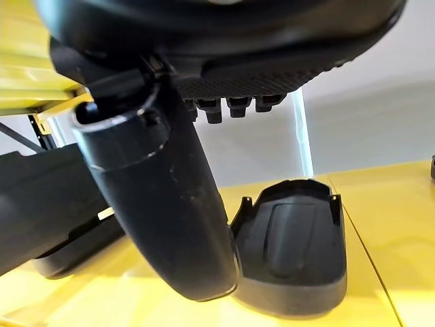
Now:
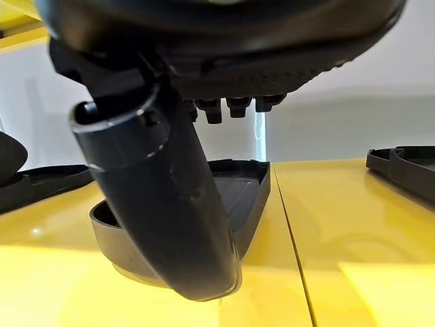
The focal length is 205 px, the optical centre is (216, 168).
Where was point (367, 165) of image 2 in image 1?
[431, 176]
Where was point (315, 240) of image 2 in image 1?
[399, 270]
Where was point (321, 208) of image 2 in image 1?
[396, 233]
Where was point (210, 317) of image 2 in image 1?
out of view
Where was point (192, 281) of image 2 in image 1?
on the gripper
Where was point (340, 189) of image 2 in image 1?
[409, 206]
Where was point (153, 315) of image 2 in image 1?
out of view
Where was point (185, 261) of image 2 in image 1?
on the gripper
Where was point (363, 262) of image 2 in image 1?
out of view
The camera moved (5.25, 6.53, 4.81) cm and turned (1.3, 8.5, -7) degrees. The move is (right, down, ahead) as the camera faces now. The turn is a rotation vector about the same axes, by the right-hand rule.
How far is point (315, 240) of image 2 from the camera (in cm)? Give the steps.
In image 1: (399, 270)
Lens distortion: small
With the camera's turn undone = (399, 270) rotated by (-1.3, -8.5, 7) degrees = (340, 283)
Parallax in y = 283 - 240 = 43 px
Pixels from centre = 283 - 168 = 115 px
Depth = (focal length × move down - pixels from centre × move ahead) / parallax = (205 × 6.53 - 115 × 4.81) / 43 = (1338.65 - 553.15) / 43 = 785.5 / 43 = 18.3 cm
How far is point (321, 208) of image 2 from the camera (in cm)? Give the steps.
In image 1: (396, 233)
Lens distortion: small
With the camera's turn undone = (396, 233) rotated by (-1.3, -8.5, 7) degrees = (341, 249)
Parallax in y = 249 - 208 = 41 px
Pixels from centre = 249 - 168 = 81 px
Depth = (focal length × move down - pixels from centre × move ahead) / parallax = (205 × 6.53 - 81 × 4.81) / 41 = (1338.65 - 389.61) / 41 = 949.04 / 41 = 23.1 cm
